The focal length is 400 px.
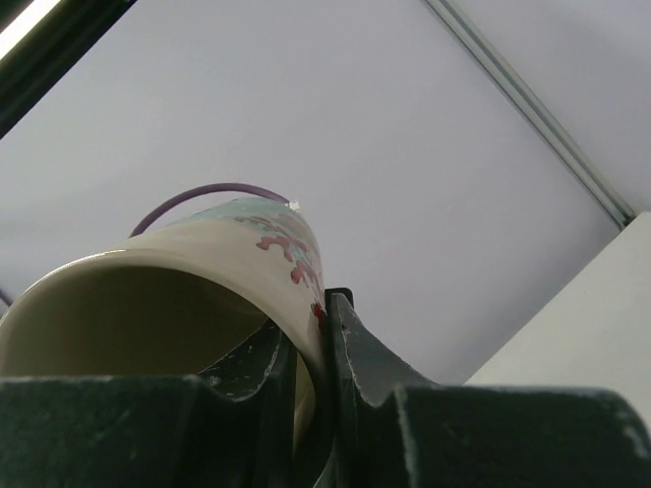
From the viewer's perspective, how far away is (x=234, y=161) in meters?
0.746

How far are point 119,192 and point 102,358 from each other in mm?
695

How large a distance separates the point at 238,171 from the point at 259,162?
0.143 ft

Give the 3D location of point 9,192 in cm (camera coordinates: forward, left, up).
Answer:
(72.6, 58.3, 10.2)

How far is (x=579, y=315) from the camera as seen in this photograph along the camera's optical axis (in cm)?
66.7

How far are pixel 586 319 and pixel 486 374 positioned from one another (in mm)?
193

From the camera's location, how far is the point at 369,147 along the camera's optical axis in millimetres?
759

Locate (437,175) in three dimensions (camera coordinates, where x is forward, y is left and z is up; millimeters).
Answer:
(774, -219, 141)

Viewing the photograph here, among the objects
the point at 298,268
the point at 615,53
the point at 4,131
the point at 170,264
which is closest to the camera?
the point at 170,264

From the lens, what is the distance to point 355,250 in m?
0.785

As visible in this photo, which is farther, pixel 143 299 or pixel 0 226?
pixel 0 226

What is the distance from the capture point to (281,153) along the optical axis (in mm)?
749

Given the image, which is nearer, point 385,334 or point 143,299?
point 143,299

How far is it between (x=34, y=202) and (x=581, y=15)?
94.4cm

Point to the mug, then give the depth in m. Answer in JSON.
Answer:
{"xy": [203, 275], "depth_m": 0.096}

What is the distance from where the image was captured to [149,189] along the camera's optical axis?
0.742 m

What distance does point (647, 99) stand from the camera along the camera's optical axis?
0.562 metres

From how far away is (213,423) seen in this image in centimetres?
4.0
